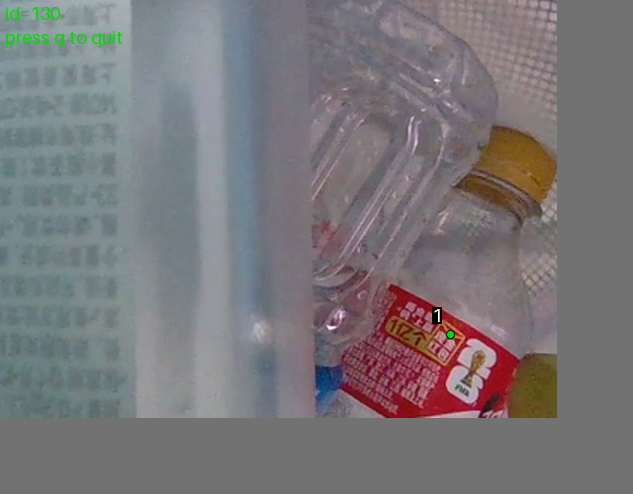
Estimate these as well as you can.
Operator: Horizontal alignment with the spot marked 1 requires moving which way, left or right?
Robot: right
